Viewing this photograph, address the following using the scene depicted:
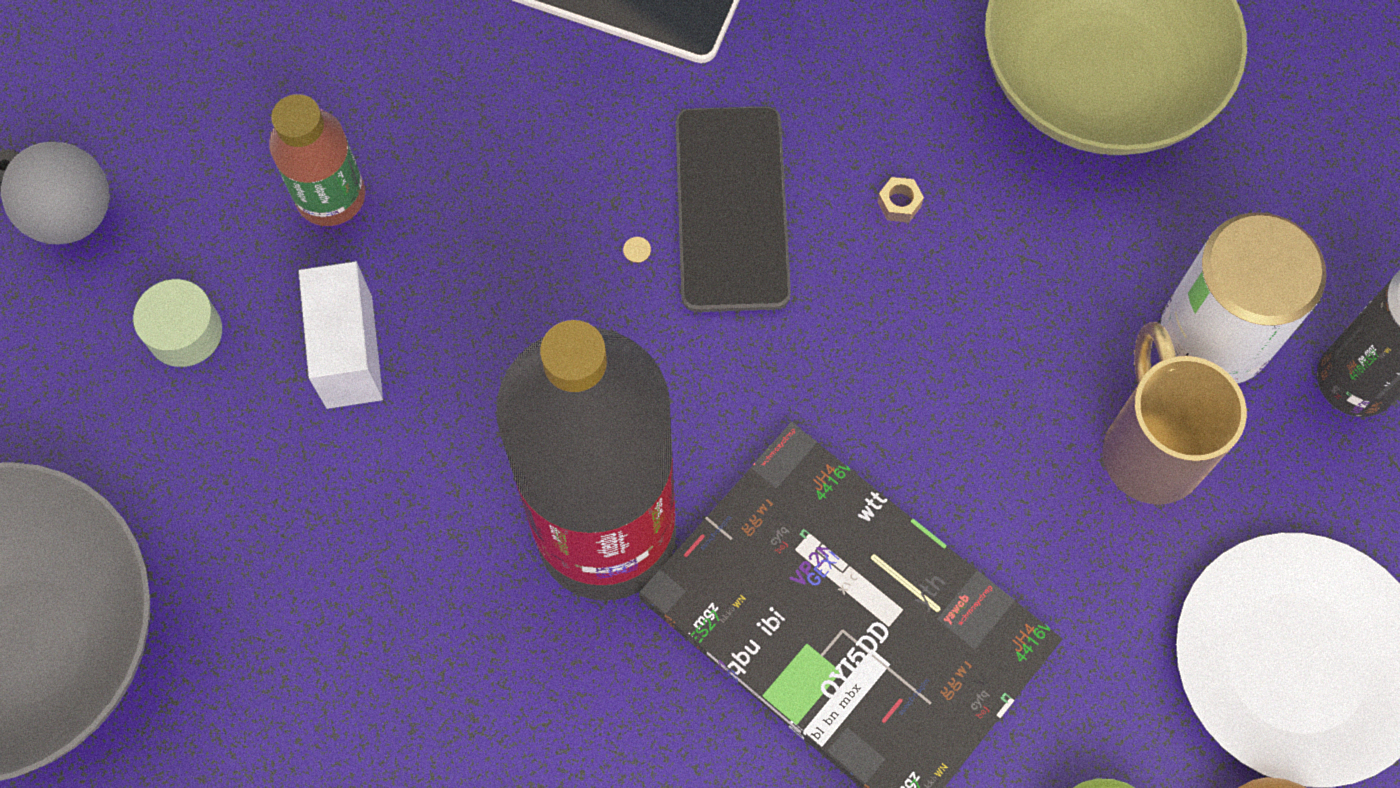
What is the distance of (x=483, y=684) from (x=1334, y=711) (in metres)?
0.52

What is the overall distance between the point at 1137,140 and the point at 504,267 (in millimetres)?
434

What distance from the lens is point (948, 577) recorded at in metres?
1.08

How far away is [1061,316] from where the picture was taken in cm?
115.7

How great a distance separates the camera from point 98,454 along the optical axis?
1124mm

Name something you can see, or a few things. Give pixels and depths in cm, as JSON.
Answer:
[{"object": "coin", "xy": [637, 249], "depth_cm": 117.2}, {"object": "bottle", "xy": [315, 161], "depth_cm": 110.5}]

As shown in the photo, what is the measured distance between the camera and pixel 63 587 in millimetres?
1090

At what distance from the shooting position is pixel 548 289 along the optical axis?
45.83 inches

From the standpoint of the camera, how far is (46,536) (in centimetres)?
108.8

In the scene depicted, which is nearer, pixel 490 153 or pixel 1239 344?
pixel 1239 344

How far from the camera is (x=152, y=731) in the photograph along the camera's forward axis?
106.3 cm

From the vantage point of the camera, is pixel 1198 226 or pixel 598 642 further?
pixel 1198 226

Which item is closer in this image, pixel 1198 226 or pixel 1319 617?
pixel 1319 617

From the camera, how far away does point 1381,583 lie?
42.41 inches

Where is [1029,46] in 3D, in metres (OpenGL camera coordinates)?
(0.228, 0.241, -1.218)

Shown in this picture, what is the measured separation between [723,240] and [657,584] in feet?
0.79

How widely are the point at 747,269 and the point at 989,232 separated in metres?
0.17

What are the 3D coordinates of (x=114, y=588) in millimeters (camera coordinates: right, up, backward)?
(-359, -119, -1077)
